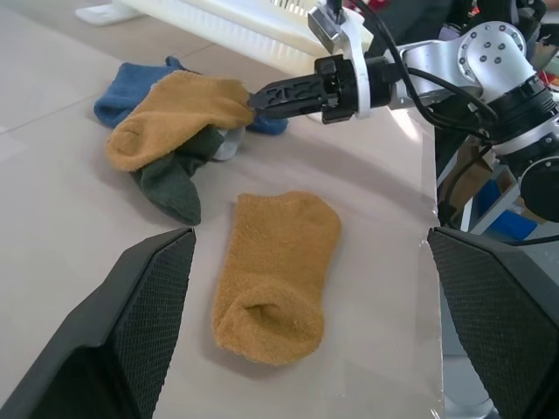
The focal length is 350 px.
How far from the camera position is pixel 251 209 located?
29.5 cm

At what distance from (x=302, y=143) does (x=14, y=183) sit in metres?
0.28

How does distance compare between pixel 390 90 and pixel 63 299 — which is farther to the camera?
pixel 390 90

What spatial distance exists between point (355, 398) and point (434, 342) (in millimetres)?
86

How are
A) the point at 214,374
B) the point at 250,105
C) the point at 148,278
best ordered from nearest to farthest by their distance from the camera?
the point at 148,278, the point at 214,374, the point at 250,105

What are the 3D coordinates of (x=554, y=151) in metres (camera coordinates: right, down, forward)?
(0.231, -0.051, 0.285)

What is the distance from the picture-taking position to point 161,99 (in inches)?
12.41

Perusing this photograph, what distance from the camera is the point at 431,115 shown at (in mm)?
313

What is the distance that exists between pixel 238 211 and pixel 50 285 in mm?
141

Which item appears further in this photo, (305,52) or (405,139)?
(405,139)

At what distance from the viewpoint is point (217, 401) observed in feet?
0.60

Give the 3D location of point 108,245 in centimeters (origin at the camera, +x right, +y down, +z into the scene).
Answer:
(-11.8, 2.3, 23.4)

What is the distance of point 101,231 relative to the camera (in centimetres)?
24.0

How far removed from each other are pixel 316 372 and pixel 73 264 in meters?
0.17

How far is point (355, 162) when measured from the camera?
41.7 cm

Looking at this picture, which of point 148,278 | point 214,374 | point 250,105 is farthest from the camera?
point 250,105

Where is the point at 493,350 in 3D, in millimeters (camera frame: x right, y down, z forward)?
(46, 30, 73)

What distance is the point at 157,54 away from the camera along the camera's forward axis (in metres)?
0.48

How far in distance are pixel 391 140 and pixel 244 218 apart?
30.2 centimetres

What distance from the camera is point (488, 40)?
28.5 cm

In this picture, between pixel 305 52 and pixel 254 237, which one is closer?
pixel 254 237

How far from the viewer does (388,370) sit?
0.747 feet

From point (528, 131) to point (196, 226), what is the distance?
29.2 cm
